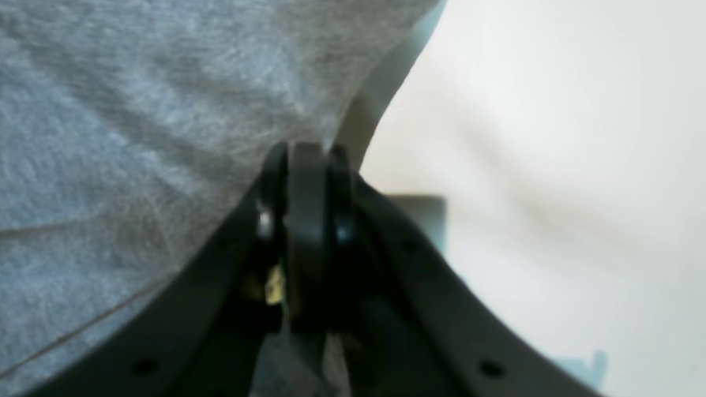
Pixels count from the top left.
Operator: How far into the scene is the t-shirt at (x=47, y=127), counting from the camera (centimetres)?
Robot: ~14.2 centimeters
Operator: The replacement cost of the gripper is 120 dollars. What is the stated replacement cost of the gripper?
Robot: The stated replacement cost of the gripper is 120 dollars.
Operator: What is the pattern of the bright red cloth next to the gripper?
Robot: The cloth is grey, not red.
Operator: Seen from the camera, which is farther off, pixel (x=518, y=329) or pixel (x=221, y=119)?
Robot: pixel (x=518, y=329)
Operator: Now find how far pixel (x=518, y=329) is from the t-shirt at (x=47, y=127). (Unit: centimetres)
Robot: ~18.8 centimeters
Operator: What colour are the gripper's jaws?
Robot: The gripper's jaws are black.
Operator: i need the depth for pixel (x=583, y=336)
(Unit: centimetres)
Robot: ~17.2 centimeters
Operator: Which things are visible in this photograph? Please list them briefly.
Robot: Fabric, dark gripper jaws, a pale surface.
